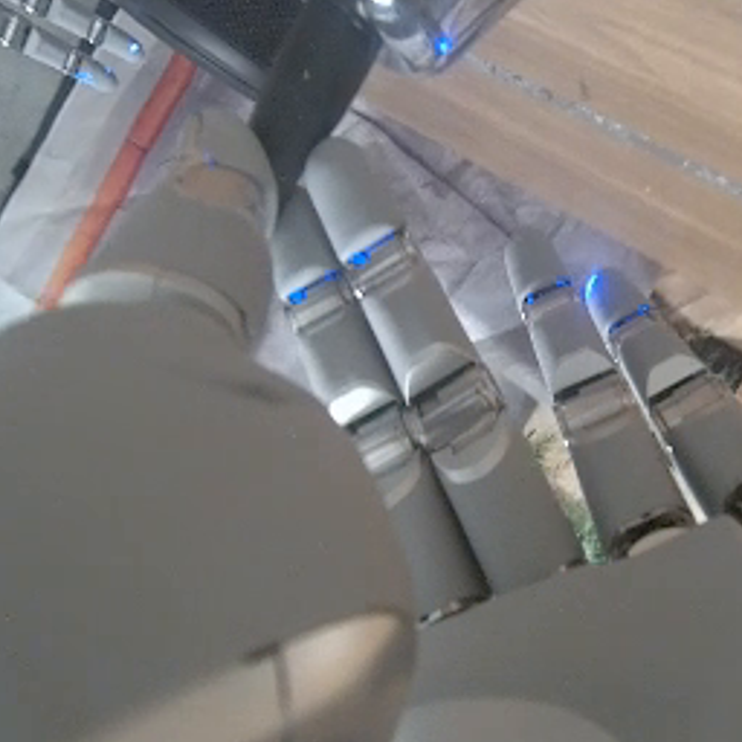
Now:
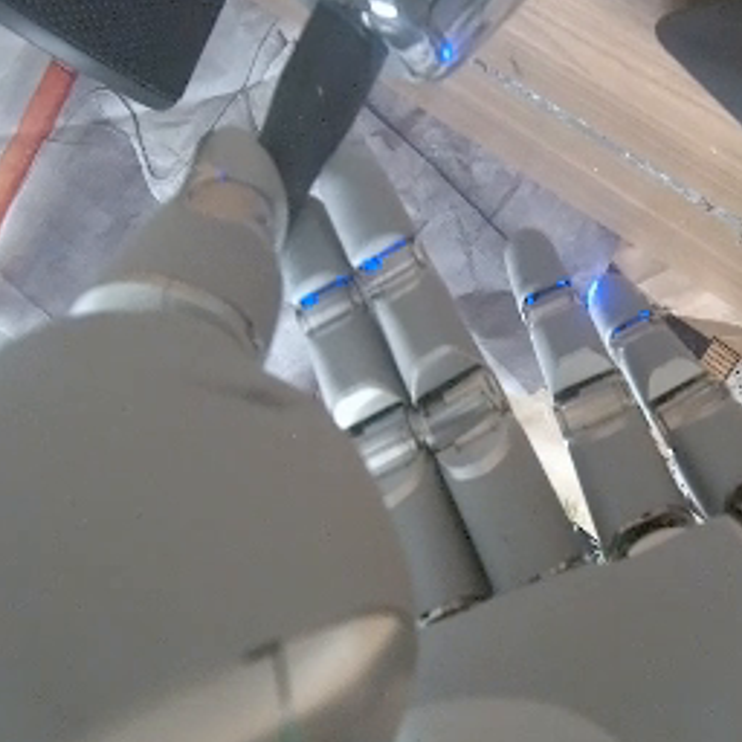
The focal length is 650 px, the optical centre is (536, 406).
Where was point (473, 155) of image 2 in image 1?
[519, 200]
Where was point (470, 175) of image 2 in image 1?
[515, 218]
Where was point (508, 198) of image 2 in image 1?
[552, 236]
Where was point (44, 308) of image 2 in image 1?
hidden
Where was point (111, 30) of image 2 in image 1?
[269, 45]
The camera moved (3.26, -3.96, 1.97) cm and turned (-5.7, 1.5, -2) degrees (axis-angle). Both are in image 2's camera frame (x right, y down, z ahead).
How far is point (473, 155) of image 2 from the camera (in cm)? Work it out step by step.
Match in image 1: (519, 200)
Lens distortion: small, but non-square pixels can throw off triangulation
Estimated depth: about 63.0 cm
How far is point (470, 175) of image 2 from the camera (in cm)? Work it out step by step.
Match in image 1: (515, 218)
Lens distortion: small, but non-square pixels can throw off triangulation
Estimated depth: about 63.3 cm
